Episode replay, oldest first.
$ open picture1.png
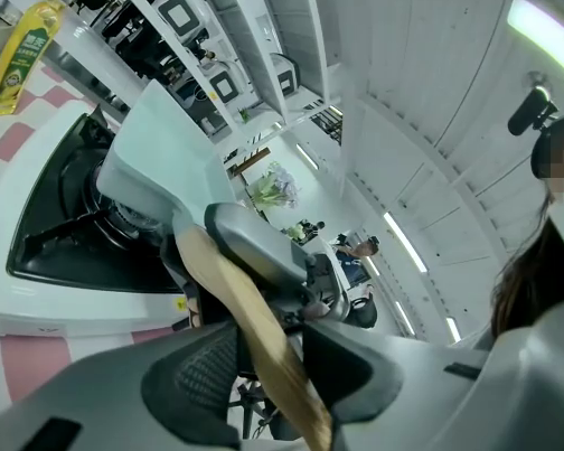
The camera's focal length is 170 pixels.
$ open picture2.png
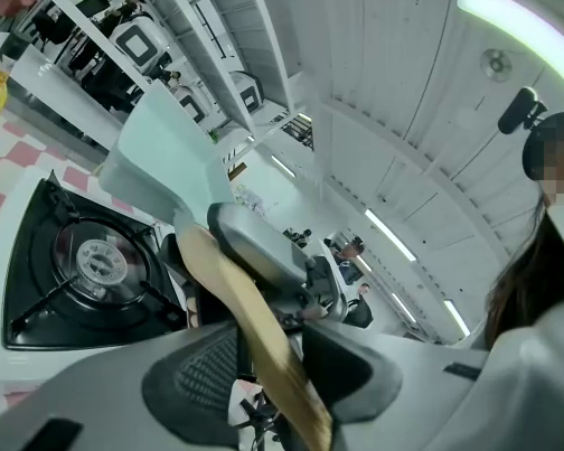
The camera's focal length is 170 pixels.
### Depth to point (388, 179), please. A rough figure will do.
It's roughly 8ft from the lens.

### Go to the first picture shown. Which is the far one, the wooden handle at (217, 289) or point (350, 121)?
It would be point (350, 121).

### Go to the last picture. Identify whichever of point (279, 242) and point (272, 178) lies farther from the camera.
Point (272, 178), it's more distant.

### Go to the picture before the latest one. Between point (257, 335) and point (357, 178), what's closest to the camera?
Going with point (257, 335).

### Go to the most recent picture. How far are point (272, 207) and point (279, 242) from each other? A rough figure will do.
About 16ft.

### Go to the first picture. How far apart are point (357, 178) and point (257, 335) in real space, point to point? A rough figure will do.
It's about 14ft.

